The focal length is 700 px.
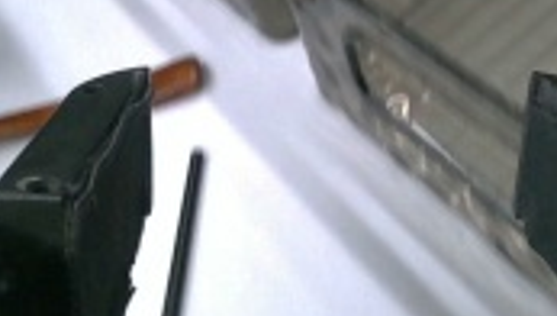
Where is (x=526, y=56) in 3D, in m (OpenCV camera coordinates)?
(0.083, -0.034, 0.233)

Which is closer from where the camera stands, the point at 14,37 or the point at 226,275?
the point at 226,275

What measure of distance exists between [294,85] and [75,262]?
188 millimetres

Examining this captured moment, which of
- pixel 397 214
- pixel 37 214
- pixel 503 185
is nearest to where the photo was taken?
pixel 37 214

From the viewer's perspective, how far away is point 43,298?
0.071 m

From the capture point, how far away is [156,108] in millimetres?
263

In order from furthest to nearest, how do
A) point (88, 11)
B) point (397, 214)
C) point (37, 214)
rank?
point (88, 11) > point (397, 214) > point (37, 214)

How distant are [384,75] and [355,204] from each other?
5.3 centimetres

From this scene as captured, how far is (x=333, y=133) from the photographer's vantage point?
0.238 meters

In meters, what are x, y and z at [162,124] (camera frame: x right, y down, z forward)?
(-0.043, -0.013, 0.258)

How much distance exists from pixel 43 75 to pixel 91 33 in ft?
0.087

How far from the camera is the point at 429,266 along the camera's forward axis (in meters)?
0.207

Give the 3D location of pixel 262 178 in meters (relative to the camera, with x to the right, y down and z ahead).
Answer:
(-0.005, 0.006, 0.235)

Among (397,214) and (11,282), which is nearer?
(11,282)

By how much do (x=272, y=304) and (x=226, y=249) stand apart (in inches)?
0.93

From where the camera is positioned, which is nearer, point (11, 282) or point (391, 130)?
point (11, 282)

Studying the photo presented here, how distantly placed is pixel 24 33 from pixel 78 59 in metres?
0.037

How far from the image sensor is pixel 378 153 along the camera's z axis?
23.0cm

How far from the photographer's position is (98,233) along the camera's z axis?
0.248 feet

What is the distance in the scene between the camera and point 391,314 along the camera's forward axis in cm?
20.3

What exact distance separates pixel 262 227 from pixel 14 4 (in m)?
0.172

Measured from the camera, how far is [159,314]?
220mm

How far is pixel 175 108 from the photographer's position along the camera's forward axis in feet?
0.855
